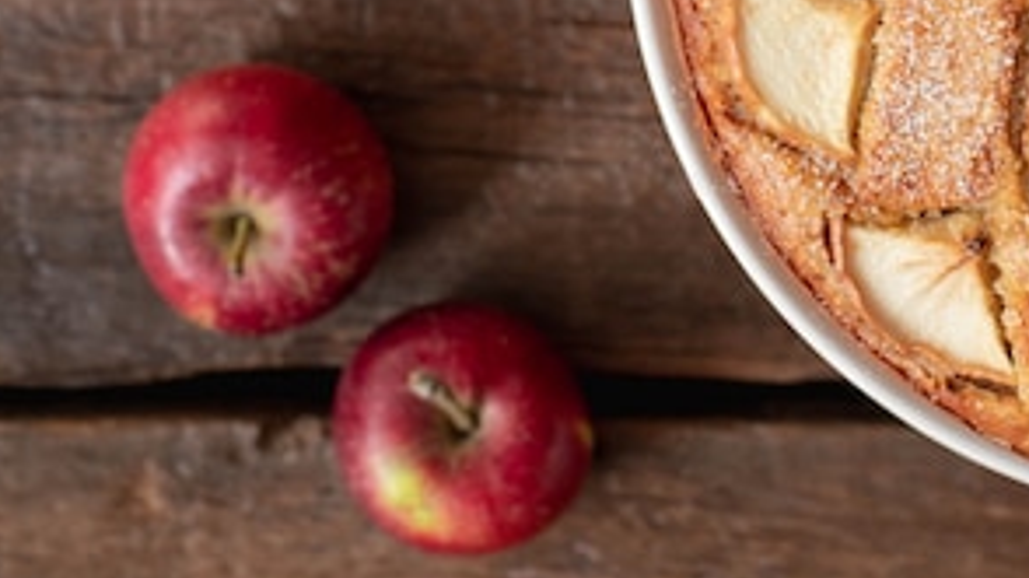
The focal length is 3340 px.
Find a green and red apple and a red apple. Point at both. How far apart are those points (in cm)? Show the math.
Green and red apple: pixel (460, 429), depth ≈ 74.0 cm
Red apple: pixel (257, 197), depth ≈ 73.3 cm
Gap in the image plane ≈ 6.8 cm
Depth gap = 74.0 - 73.3 = 0.7 cm
Distance = √(gap in the image plane² + depth gap²) = √(6.8² + 0.7²) = 6.8 cm
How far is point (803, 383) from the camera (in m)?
0.778
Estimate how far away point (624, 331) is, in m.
0.771
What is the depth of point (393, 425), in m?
0.738
